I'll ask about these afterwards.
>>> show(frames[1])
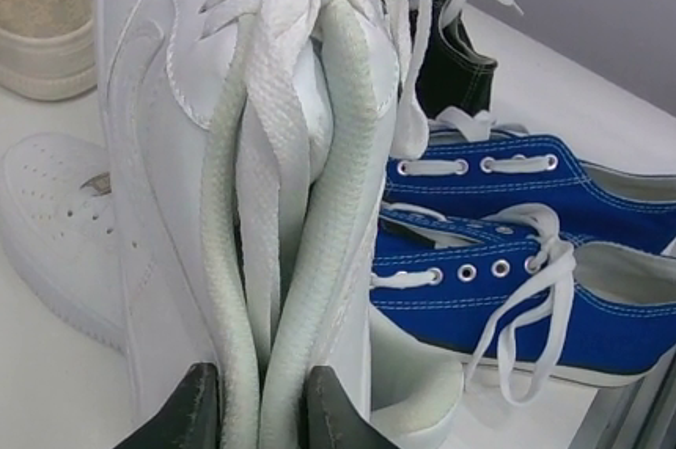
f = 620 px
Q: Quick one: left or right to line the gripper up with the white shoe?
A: Left
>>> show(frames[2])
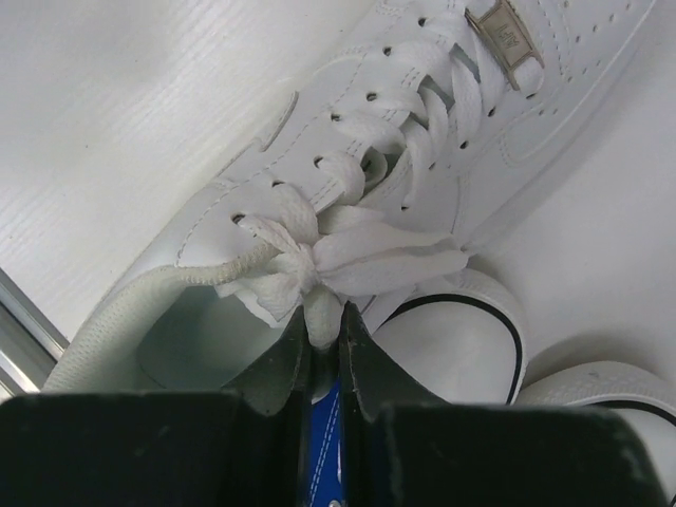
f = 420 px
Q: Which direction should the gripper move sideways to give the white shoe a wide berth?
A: Left
